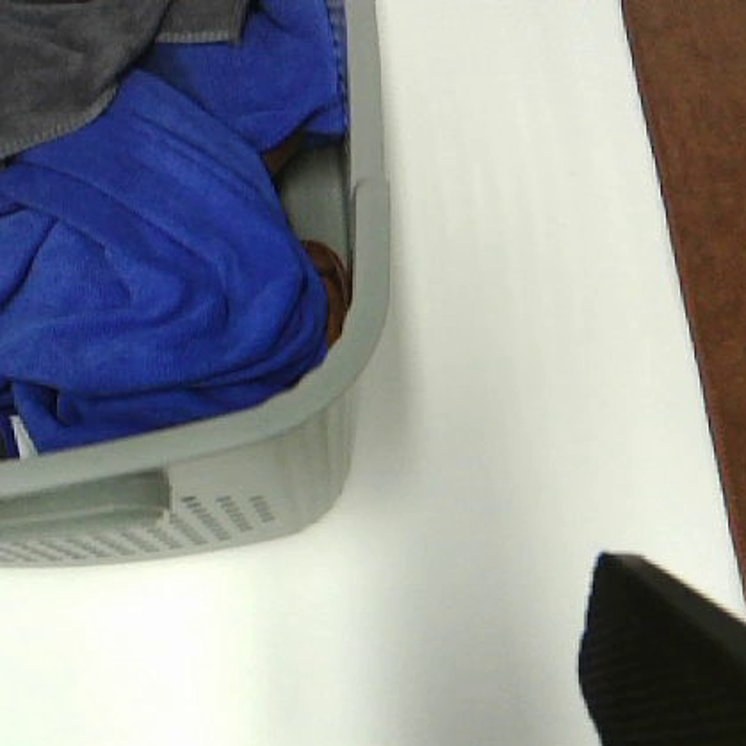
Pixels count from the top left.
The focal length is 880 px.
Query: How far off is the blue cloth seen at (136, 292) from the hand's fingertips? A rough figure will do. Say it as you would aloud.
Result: twenty-seven centimetres
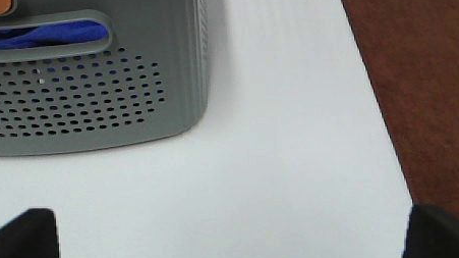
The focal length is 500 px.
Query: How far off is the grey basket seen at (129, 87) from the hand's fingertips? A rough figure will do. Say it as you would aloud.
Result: twenty-nine centimetres
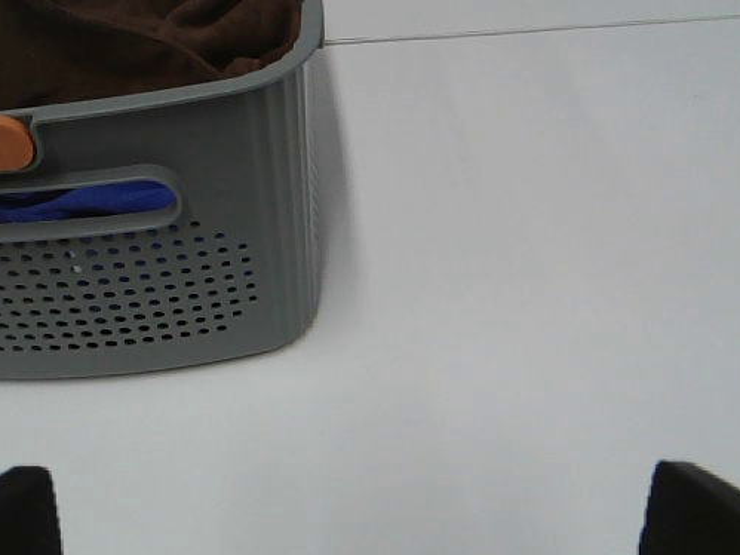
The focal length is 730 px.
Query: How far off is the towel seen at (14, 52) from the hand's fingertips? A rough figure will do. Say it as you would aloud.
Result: forty-four centimetres
